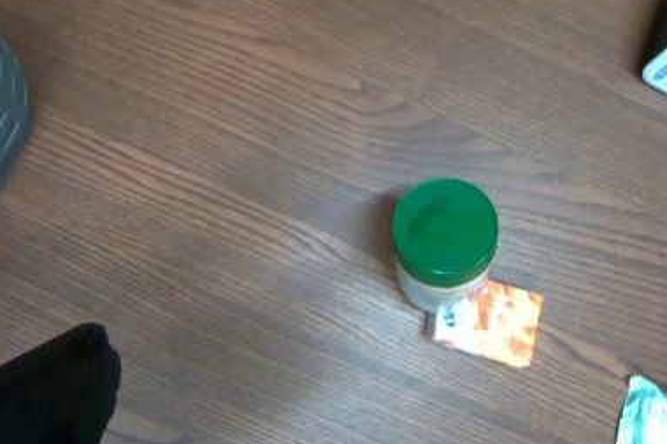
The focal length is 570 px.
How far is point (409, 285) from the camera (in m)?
0.383
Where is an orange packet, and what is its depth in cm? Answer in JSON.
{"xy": [485, 327], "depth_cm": 40.4}
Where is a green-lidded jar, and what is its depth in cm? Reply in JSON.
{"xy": [446, 218], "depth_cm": 35.5}
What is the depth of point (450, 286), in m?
0.352
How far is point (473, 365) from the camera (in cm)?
42.3
